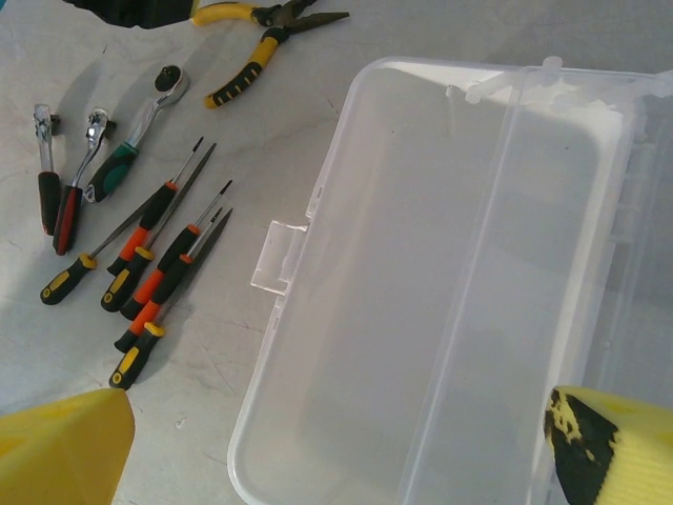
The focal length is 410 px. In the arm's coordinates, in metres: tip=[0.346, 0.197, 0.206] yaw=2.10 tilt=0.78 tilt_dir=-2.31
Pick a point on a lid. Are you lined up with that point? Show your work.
Lid: pixel (440, 284)
Where the gripper would land, going straight down: (420, 384)
Gap right in the picture ≈ 0.018 m
Gap up in the picture ≈ 0.064 m
Picture right, in the arm's axes = (cos(yaw), sin(yaw)) = (cos(2.10), sin(2.10)) = (-0.505, 0.863)
Picture up, in the arm's axes = (-sin(yaw), cos(yaw)) = (-0.863, -0.505)
Move = gap right × picture right + gap up × picture up = 0.018 × (-0.505, 0.863) + 0.064 × (-0.863, -0.505) = (-0.064, -0.017) m
Target = tip + move = (0.346, 0.197) + (-0.064, -0.017) = (0.282, 0.180) m
Distance to move = √((-0.064)² + (-0.017)²) = 0.066 m
Lined up (within 0.02 m)? 0.066 ≥ 0.02, so no
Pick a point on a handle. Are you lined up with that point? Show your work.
Handle: pixel (64, 283)
Where the gripper would land, going straight down: (420, 384)
Gap right in the picture ≈ -0.315 m
Gap up in the picture ≈ 0.087 m
Picture right, in the arm's axes = (cos(yaw), sin(yaw)) = (cos(2.10), sin(2.10)) = (-0.505, 0.863)
Picture up, in the arm's axes = (-sin(yaw), cos(yaw)) = (-0.863, -0.505)
Move = gap right × picture right + gap up × picture up = -0.315 × (-0.505, 0.863) + 0.087 × (-0.863, -0.505) = (0.084, -0.316) m
Target = tip + move = (0.346, 0.197) + (0.084, -0.316) = (0.430, -0.119) m
Distance to move = √(0.084² + (-0.316)²) = 0.327 m
Lined up (within 0.02 m)? 0.327 ≥ 0.02, so no
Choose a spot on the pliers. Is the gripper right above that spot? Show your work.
Pliers: pixel (284, 20)
Where the gripper would land, going straight down: (420, 384)
Gap right in the picture ≈ -0.097 m
Gap up in the picture ≈ 0.308 m
Picture right, in the arm's axes = (cos(yaw), sin(yaw)) = (cos(2.10), sin(2.10)) = (-0.505, 0.863)
Picture up, in the arm's axes = (-sin(yaw), cos(yaw)) = (-0.863, -0.505)
Move = gap right × picture right + gap up × picture up = -0.097 × (-0.505, 0.863) + 0.308 × (-0.863, -0.505) = (-0.217, -0.239) m
Target = tip + move = (0.346, 0.197) + (-0.217, -0.239) = (0.129, -0.042) m
Distance to move = √((-0.217)² + (-0.239)²) = 0.323 m
Lined up (within 0.02 m)? 0.323 ≥ 0.02, so no
